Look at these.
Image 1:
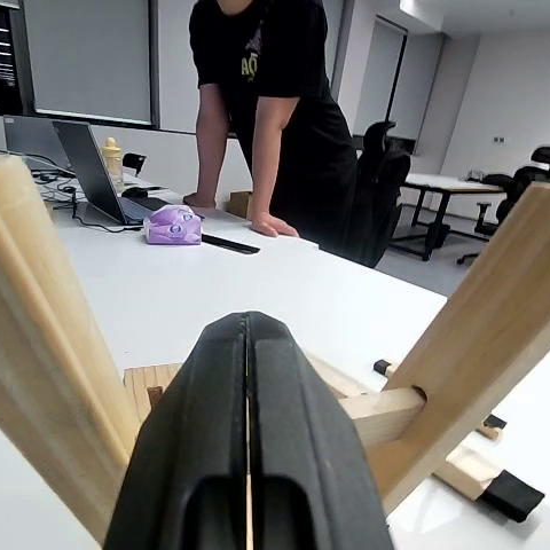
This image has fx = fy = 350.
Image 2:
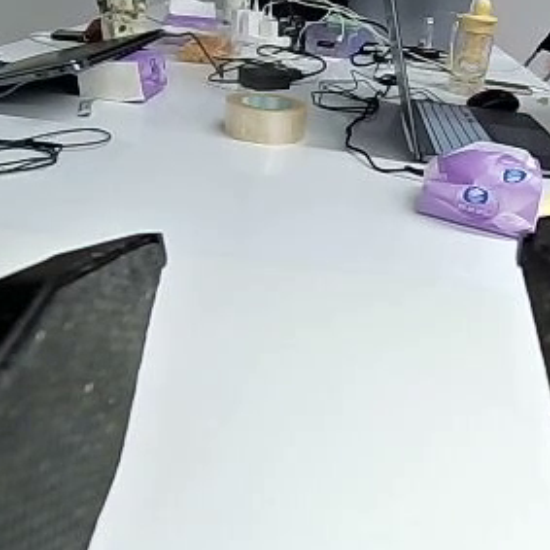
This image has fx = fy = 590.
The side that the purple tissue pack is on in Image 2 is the right.
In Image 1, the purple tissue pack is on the left.
